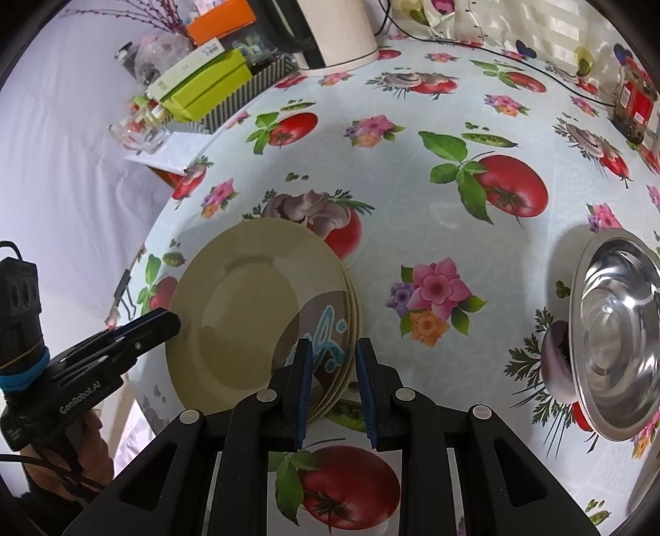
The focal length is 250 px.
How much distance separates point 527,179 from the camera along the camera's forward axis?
0.149 metres

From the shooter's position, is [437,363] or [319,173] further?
[319,173]

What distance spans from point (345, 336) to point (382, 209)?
104 millimetres

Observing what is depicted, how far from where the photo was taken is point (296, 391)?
8.0 centimetres

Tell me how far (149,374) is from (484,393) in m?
0.296

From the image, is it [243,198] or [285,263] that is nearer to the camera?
[285,263]

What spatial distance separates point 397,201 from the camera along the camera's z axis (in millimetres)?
180

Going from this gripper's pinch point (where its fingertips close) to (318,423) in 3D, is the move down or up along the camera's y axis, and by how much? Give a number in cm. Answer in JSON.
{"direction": "down", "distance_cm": 5.3}

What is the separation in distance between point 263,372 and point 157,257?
235mm

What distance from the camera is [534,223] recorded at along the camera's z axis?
0.137m

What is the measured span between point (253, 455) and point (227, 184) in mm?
282

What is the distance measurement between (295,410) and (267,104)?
40.8 cm

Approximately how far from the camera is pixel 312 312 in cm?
13.9

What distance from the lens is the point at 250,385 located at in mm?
141

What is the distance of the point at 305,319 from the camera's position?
0.140 meters

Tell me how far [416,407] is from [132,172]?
114.5cm

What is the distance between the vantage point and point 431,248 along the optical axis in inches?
6.27

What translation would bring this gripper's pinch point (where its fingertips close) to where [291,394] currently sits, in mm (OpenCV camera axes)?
(-14, 2, -51)

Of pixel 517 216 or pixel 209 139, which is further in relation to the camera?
pixel 209 139

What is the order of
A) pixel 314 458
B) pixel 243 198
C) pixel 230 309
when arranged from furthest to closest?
pixel 243 198, pixel 230 309, pixel 314 458

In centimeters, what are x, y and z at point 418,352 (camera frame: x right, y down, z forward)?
(5.3, 4.2, 13.9)

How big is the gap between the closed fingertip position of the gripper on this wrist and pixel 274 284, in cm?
5.6

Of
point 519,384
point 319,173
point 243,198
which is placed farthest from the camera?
point 243,198

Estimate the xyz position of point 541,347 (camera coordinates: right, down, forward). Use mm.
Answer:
(130, 41, 111)

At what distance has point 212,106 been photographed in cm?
34.5

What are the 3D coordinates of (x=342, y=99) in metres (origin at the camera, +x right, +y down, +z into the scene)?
(0.017, -0.227, 0.259)

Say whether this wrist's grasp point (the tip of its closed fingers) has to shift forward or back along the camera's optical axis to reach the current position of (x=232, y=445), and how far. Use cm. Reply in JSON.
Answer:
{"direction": "back", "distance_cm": 7.7}
